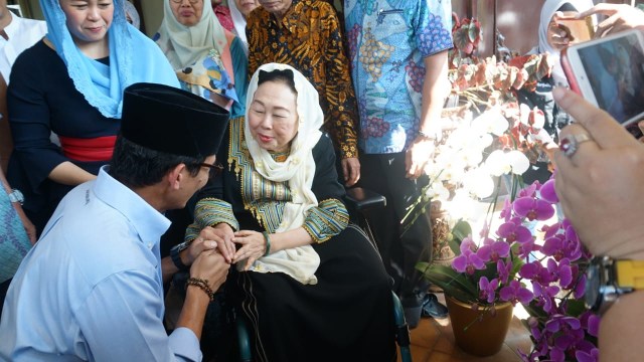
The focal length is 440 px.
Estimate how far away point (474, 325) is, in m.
1.707
